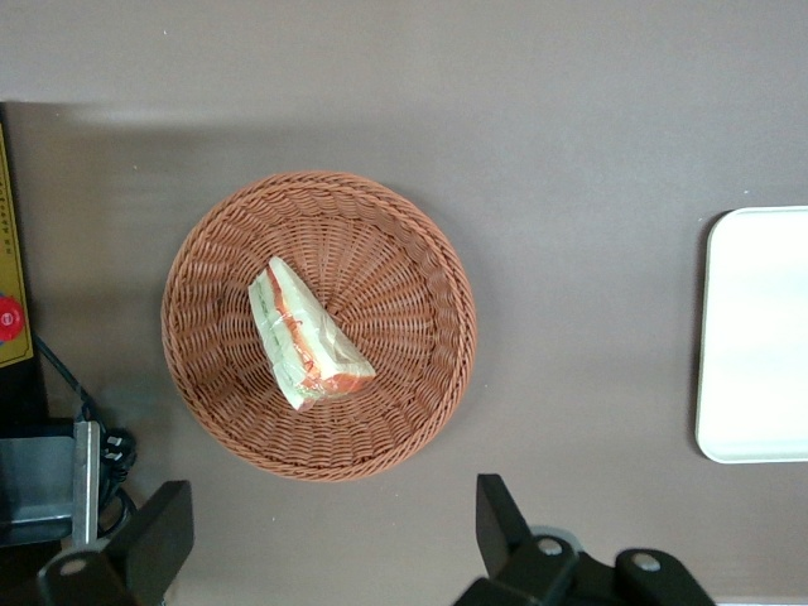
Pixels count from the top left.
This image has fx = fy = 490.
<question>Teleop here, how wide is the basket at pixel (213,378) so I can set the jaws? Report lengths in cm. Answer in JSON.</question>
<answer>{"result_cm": 28.8}</answer>
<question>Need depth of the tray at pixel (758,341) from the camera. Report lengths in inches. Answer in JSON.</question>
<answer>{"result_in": 19.6}</answer>
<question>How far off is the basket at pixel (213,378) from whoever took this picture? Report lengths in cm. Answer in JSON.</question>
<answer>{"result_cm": 48.8}</answer>
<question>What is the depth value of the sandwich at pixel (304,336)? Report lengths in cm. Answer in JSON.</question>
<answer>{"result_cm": 40.3}</answer>
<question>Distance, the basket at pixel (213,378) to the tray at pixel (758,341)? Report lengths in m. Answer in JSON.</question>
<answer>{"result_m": 0.555}</answer>
